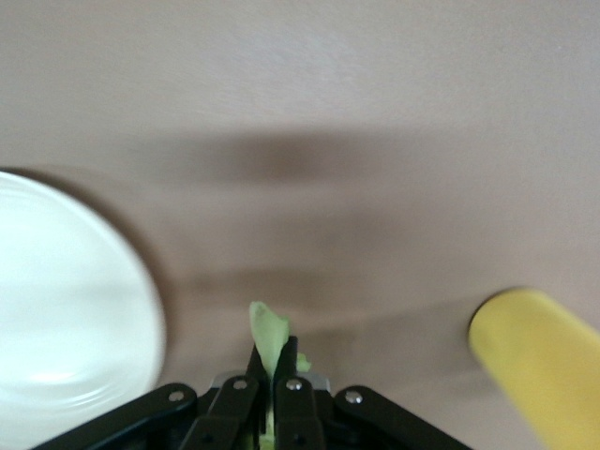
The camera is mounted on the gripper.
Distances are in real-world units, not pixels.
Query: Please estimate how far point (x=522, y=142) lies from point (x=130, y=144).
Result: 24.2 cm
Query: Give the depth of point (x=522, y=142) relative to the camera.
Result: 22.5 cm
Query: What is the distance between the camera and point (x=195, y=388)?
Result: 27.3 cm
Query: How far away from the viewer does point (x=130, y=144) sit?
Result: 22.0 cm
